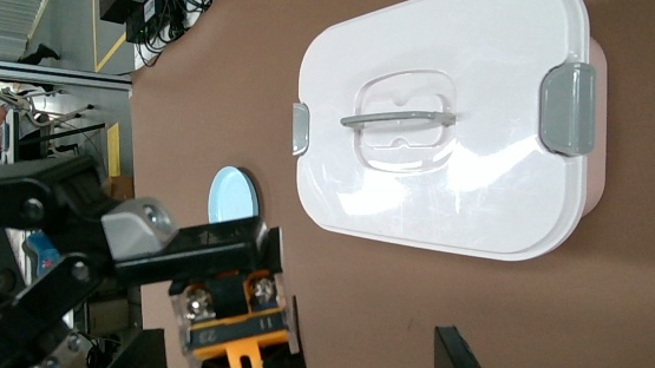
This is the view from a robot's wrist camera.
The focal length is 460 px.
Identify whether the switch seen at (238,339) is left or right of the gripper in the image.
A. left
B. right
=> A
